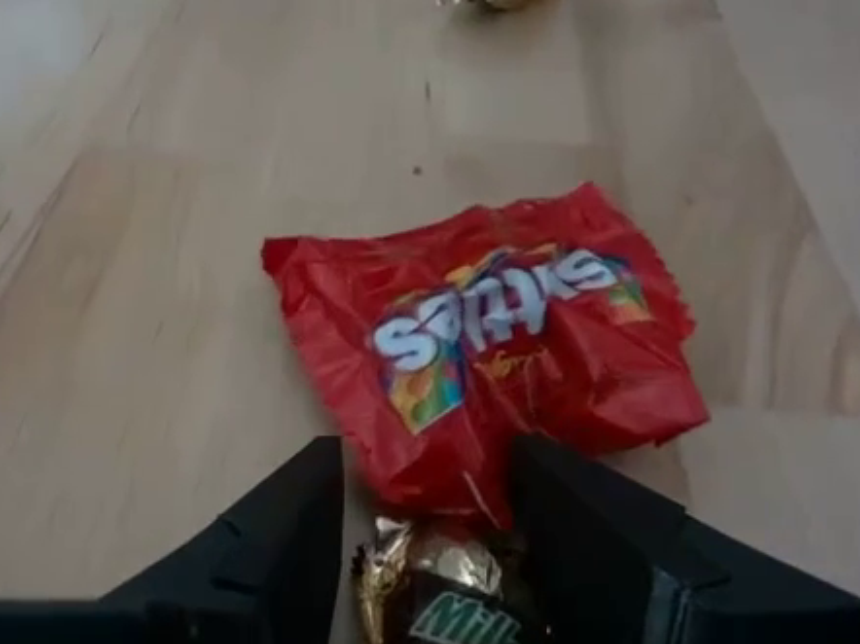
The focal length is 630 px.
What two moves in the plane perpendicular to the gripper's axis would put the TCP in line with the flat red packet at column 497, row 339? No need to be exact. right 1 cm / up 2 cm
